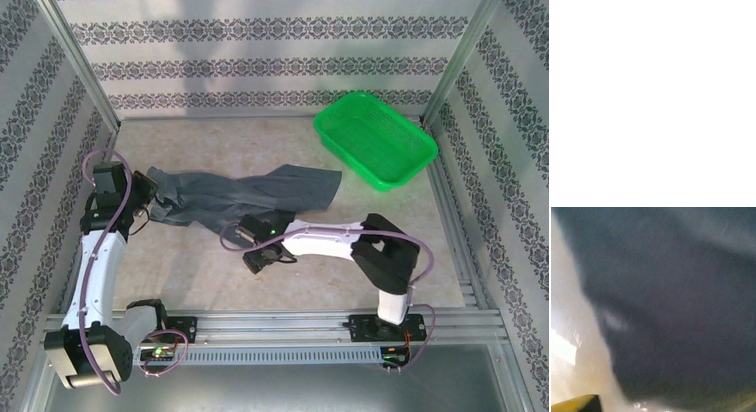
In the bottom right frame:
What would it take, sideways and vertically, for the arm to point at the blurred t-shirt at (727, 291)?
A) 0.8 inches to the right / 1.6 inches down
B) 0.8 inches to the right / 1.6 inches up

B

Suppose you drive the end effector forward by 2.3 inches. Would you still come up short of the blurred t-shirt at (727, 291)?
A) No
B) Yes

A

